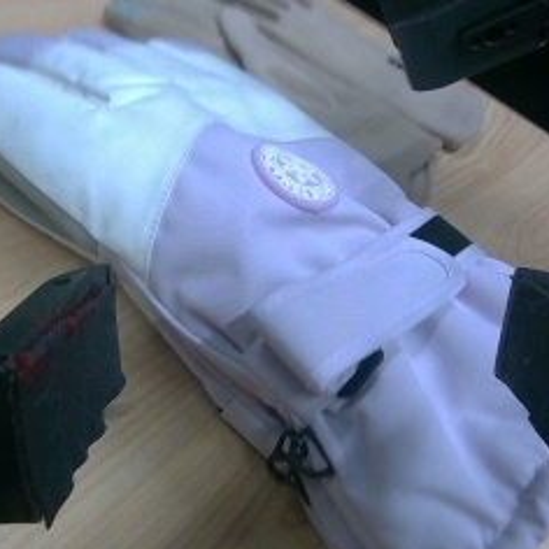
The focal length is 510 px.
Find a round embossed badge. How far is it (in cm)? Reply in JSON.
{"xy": [291, 177], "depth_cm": 15.4}
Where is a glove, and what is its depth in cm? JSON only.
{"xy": [329, 322], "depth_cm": 11.8}
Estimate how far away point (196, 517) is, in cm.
15.7
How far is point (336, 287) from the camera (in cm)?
12.5
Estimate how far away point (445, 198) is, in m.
0.300
